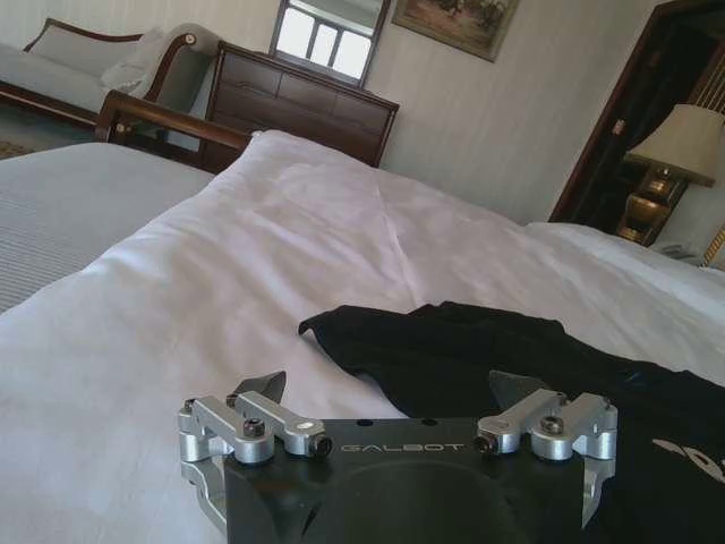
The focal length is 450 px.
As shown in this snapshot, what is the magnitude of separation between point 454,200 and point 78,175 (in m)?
0.983

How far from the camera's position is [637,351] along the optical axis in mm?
611

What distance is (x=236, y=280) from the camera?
1.275 ft

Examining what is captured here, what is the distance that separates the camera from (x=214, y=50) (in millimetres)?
2621

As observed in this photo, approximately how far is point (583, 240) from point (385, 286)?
1.252m

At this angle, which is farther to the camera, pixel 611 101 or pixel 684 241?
pixel 611 101

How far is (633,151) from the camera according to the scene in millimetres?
2310

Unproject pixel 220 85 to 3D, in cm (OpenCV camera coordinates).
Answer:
(-88.1, -117.2, 270.6)

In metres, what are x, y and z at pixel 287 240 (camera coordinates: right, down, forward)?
(-0.091, -0.044, 0.526)

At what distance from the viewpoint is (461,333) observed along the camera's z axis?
1.240ft

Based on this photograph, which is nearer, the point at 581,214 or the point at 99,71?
the point at 99,71

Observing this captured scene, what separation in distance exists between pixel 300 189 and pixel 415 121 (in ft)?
8.978

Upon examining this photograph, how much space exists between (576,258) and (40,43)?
11.360ft

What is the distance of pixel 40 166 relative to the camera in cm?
97.9

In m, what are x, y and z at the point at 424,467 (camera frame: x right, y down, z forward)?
(0.015, 0.049, 0.116)

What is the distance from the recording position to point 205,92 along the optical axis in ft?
9.830

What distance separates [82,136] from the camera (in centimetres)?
267.1

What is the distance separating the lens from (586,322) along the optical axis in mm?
650

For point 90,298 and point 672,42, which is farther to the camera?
point 672,42

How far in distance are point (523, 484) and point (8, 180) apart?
1.057 meters

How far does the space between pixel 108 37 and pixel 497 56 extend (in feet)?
8.690

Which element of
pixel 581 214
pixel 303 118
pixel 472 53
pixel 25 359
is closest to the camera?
pixel 25 359

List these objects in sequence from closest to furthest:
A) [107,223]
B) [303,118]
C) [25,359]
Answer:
[25,359] < [107,223] < [303,118]
